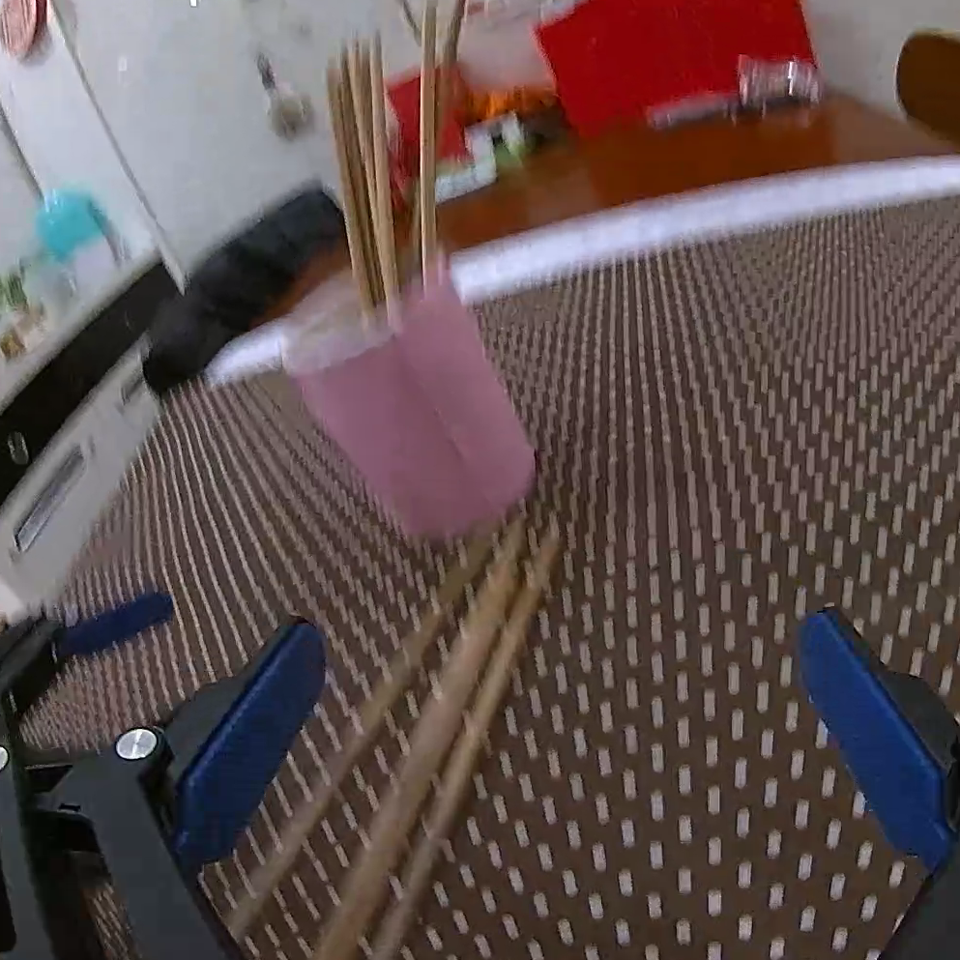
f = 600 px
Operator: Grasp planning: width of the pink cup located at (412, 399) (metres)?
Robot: It's about 0.076m across.
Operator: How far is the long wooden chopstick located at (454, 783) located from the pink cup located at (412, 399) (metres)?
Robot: The distance is about 0.143m.
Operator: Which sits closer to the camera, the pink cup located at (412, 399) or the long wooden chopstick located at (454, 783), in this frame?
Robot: The long wooden chopstick, by the look of it.
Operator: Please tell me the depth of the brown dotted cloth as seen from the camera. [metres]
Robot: Around 0.221m.
